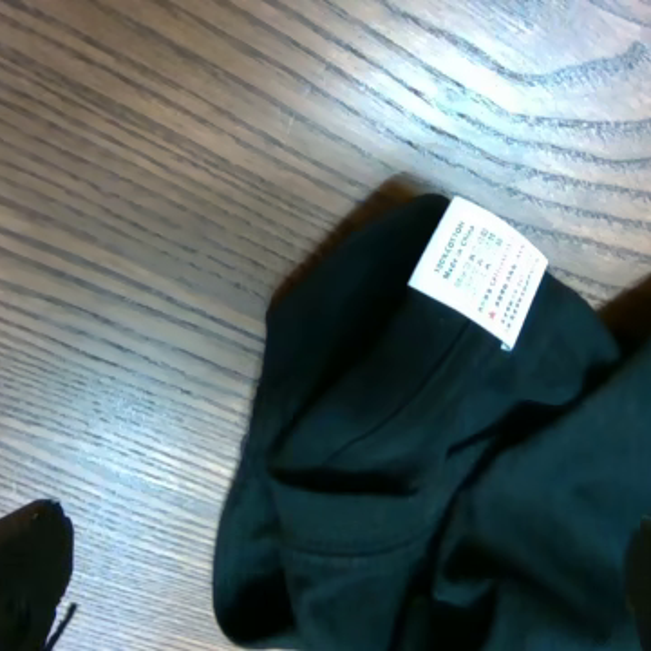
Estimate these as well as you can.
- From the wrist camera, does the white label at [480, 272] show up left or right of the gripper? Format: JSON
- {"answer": "right"}
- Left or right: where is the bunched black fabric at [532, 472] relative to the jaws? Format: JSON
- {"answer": "right"}
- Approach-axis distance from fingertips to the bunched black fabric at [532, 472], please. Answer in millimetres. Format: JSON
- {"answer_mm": 88}
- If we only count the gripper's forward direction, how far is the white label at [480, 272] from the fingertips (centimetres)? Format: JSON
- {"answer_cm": 8.8}
